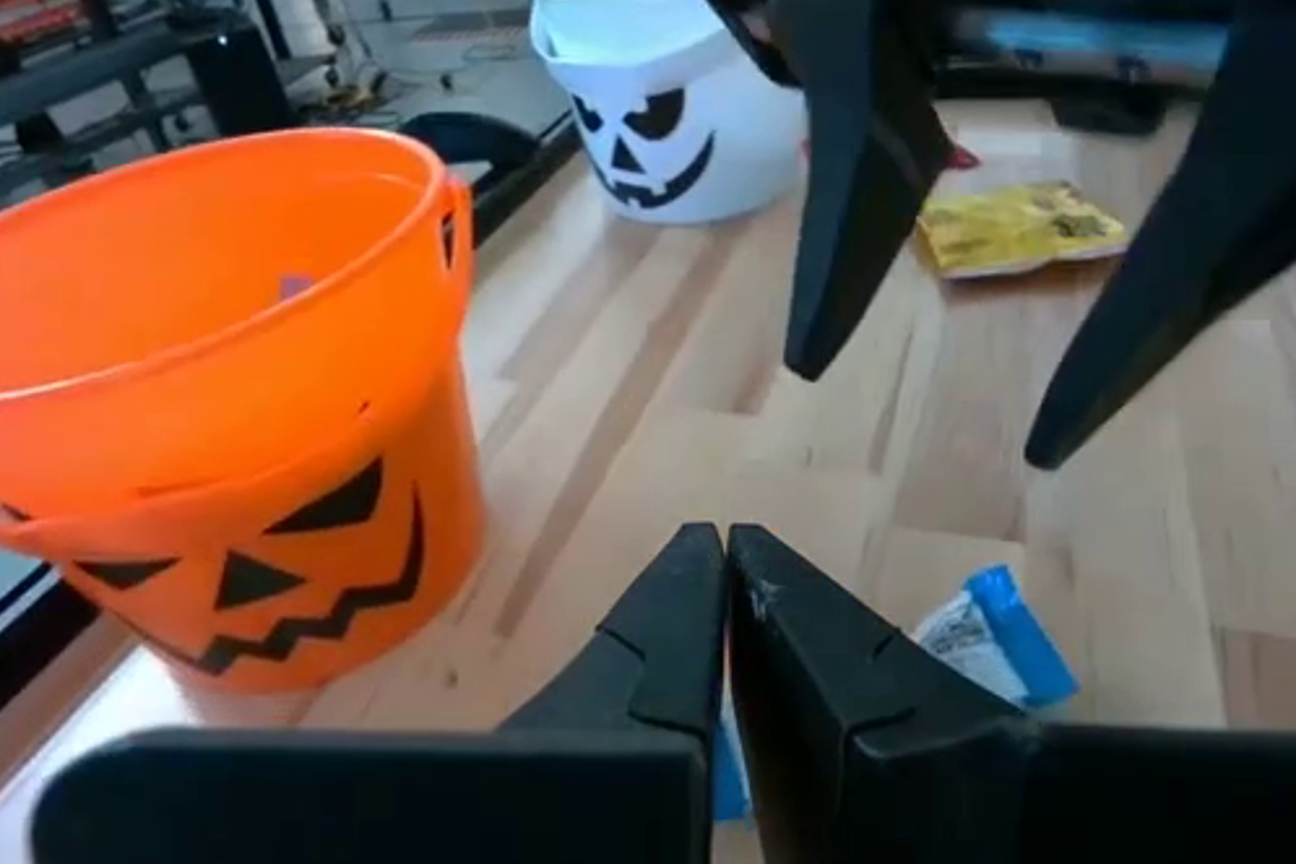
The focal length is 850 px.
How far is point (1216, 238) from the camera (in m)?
0.132
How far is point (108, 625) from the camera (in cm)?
26.7
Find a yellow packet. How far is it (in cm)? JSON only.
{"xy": [1005, 230], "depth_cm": 36.9}
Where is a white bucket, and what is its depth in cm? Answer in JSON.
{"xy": [693, 128], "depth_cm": 40.0}
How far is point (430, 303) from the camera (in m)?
0.204
